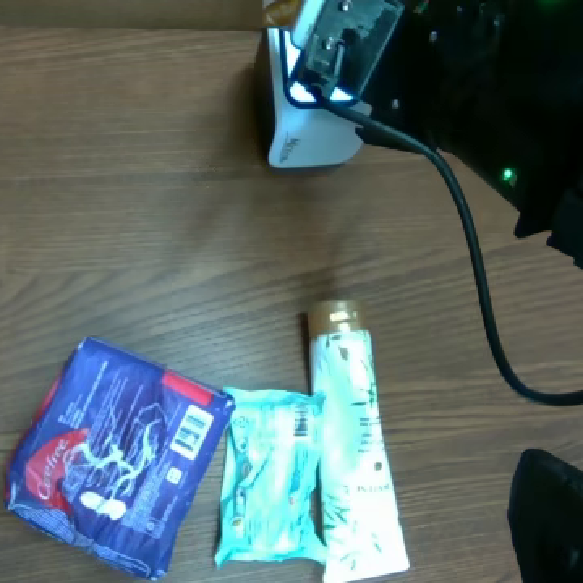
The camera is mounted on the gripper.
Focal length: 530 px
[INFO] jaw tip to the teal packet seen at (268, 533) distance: 31.6 centimeters
